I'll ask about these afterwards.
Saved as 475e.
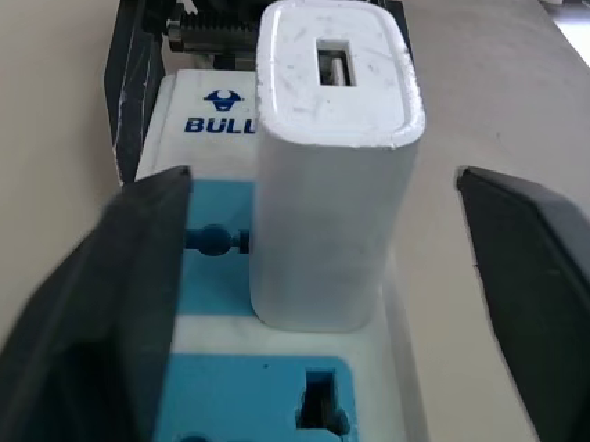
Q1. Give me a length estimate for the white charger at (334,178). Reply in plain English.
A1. I'd say 0.066 m.

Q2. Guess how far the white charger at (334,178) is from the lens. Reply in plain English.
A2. 0.083 m from the camera.

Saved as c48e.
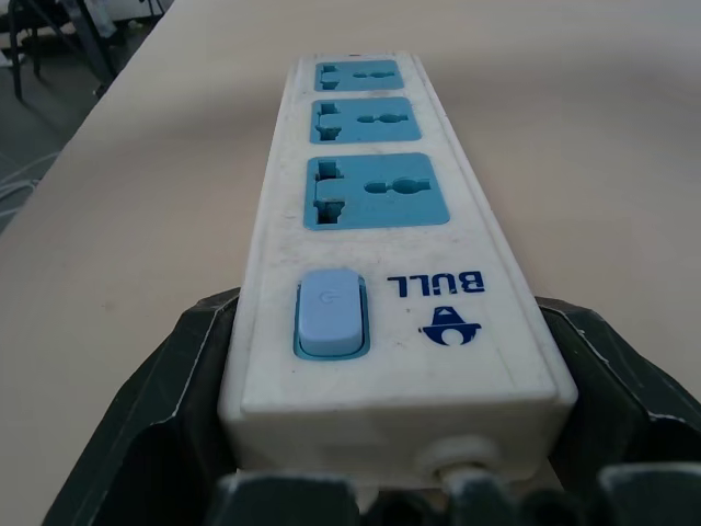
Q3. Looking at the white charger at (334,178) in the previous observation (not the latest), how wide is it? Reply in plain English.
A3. Approximately 0.024 m.

